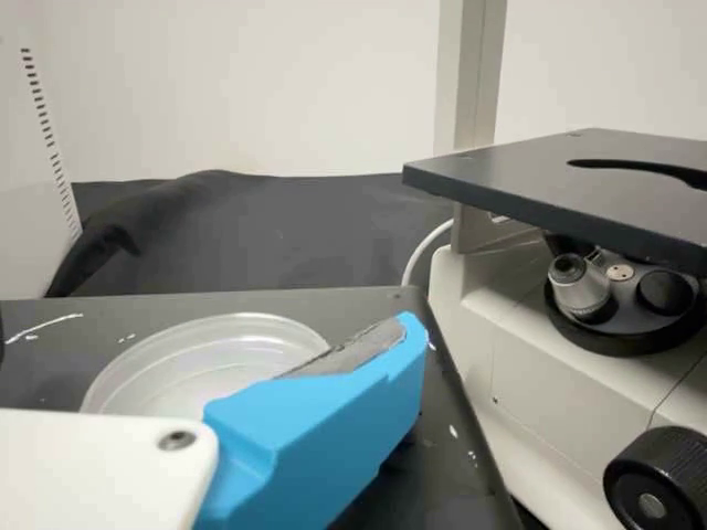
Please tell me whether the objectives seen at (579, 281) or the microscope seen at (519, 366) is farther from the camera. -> The microscope.
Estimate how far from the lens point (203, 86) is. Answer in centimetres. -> 96.2 cm.
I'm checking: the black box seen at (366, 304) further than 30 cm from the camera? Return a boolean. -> False
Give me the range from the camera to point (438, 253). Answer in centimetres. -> 31.2 cm.
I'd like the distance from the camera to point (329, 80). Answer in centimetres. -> 94.4 cm.
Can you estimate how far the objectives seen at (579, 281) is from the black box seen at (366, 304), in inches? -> 3.9 in.
